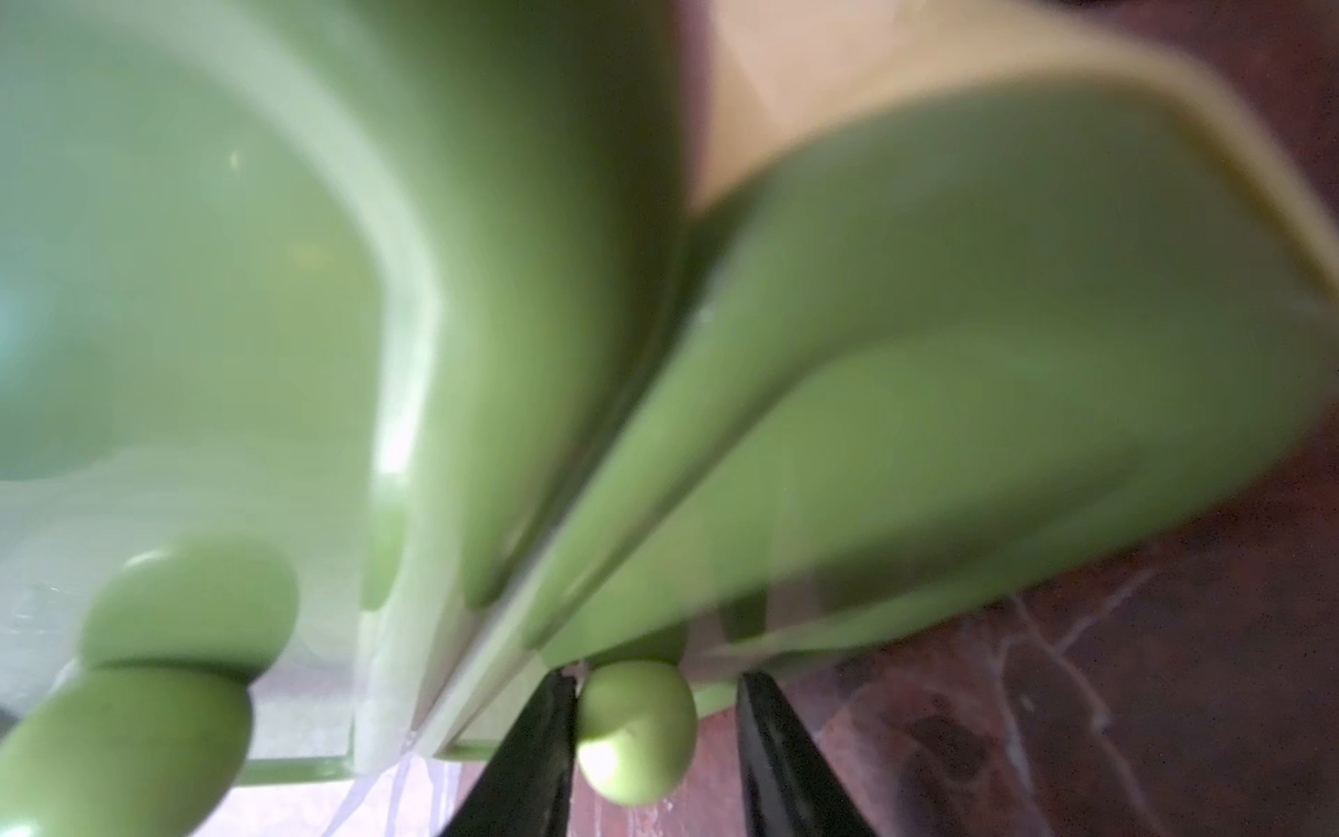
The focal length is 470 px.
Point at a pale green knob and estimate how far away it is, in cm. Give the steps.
Pixel: (634, 704)
Endpoints: (577, 733), (696, 733)
Size in pixels = 696 - 577 = 119 px
True size ≈ 2.2 cm
Depth = focal length · true size / size in pixels = 470 · 2.2 / 119 = 8.7 cm
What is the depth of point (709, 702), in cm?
12.1
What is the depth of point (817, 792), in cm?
6.3
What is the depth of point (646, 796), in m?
0.083
